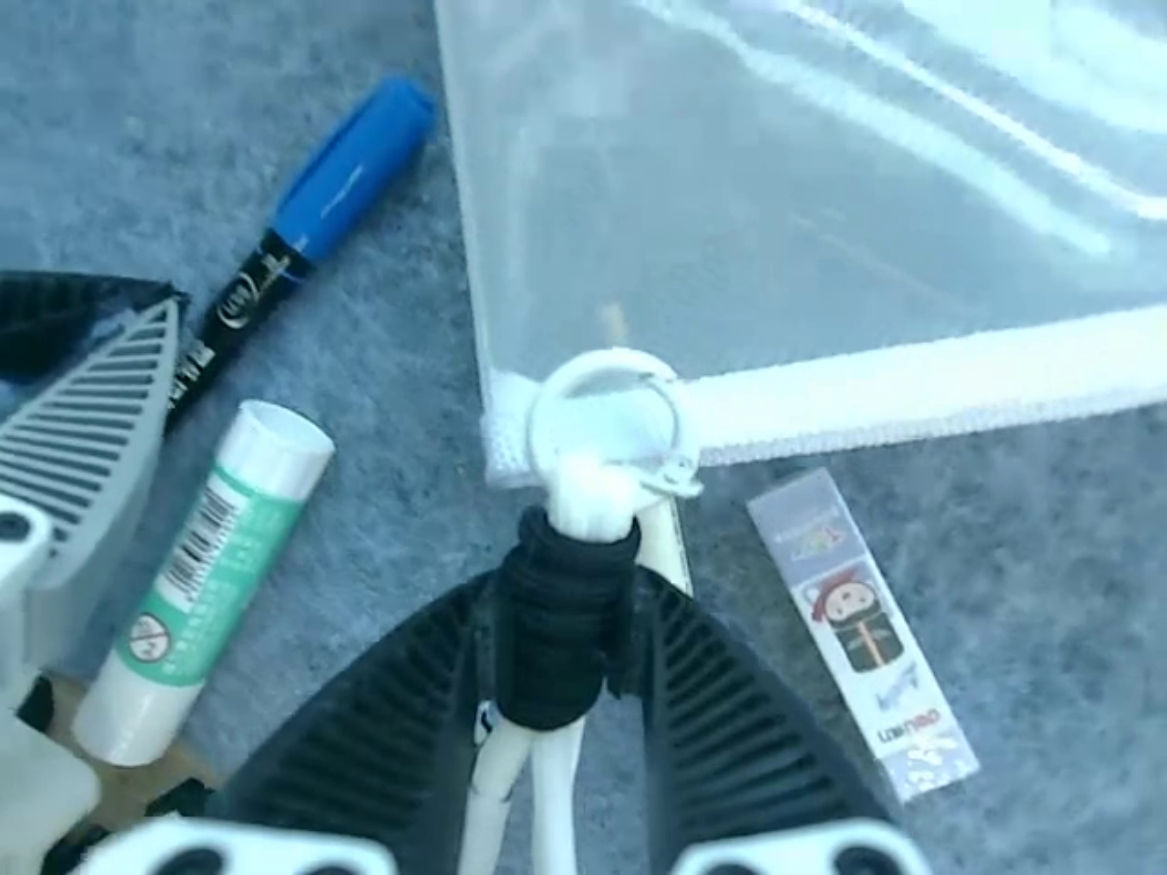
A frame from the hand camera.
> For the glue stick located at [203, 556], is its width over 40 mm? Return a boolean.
False
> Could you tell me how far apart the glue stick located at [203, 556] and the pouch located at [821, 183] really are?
144 mm
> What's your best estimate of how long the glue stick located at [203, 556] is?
83 mm
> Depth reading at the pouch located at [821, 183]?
161 mm
